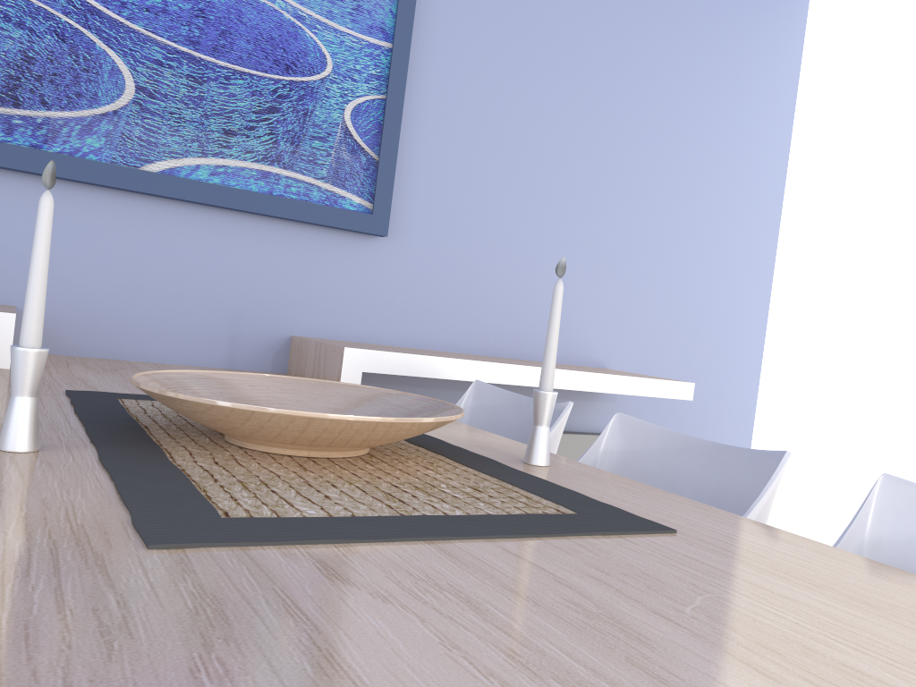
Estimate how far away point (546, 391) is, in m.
1.298
